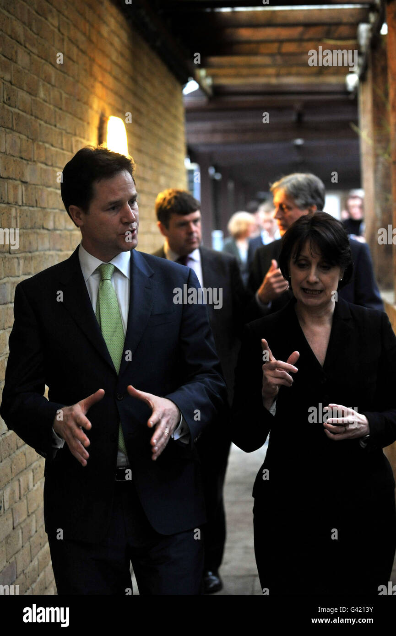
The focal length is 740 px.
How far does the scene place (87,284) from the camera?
2.19 meters

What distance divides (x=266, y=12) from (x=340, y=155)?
1299 cm

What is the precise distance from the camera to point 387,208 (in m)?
7.93

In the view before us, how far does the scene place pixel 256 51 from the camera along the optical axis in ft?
26.3

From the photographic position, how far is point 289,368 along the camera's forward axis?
2.01m

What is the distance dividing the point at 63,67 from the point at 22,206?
1045mm

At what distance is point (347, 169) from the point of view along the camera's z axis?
25547mm

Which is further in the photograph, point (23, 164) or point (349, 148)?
point (349, 148)

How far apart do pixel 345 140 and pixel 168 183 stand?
9.86 m

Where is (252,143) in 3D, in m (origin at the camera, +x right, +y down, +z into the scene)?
(1.17, -3.73, 15.90)

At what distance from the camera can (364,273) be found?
333cm

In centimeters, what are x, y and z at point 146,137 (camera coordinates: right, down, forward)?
(-43, -151, 626)

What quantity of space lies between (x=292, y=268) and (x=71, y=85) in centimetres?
219

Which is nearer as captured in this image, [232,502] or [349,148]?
[232,502]

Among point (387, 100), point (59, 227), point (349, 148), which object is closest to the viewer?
point (59, 227)

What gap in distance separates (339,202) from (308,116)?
2752 centimetres

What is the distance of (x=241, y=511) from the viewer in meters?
5.22

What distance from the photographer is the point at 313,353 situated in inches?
86.7

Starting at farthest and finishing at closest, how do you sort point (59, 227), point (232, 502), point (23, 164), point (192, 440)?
point (232, 502)
point (59, 227)
point (23, 164)
point (192, 440)

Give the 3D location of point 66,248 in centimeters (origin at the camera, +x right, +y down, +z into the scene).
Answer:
(-66, -35, 376)

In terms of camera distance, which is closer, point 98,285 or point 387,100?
point 98,285

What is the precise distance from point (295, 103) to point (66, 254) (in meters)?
8.97

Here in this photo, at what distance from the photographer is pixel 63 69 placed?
373cm
